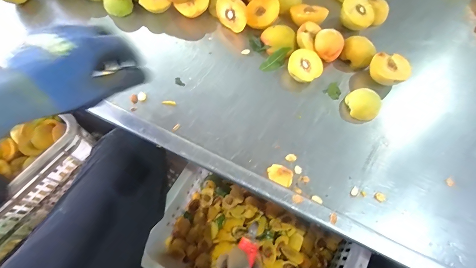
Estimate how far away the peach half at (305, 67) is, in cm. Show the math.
Edge pixels: (287, 65), (323, 65)
True size ≈ 6.0 cm
Apparent size = 323 − 287 = 36 px
Focal length ≈ 270 px
Depth = focal length × true size / apparent size = 270 × 6.0 / 36 = 45.0 cm
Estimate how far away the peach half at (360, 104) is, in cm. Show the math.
Edge pixels: (344, 103), (381, 103)
True size ≈ 6.1 cm
Apparent size = 381 − 344 = 37 px
Depth = focal length × true size / apparent size = 270 × 6.1 / 37 = 44.5 cm
